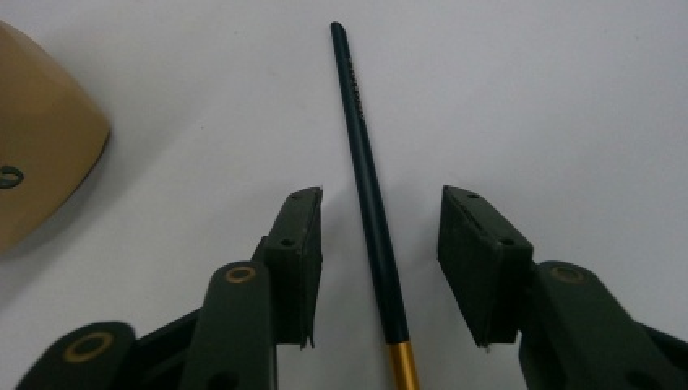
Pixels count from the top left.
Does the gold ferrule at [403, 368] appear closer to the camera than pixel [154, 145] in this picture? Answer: yep
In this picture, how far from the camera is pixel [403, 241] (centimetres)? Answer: 11.6 centimetres
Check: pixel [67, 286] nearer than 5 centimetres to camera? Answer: nope
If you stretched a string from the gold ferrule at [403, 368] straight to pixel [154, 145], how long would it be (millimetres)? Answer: 114 millimetres
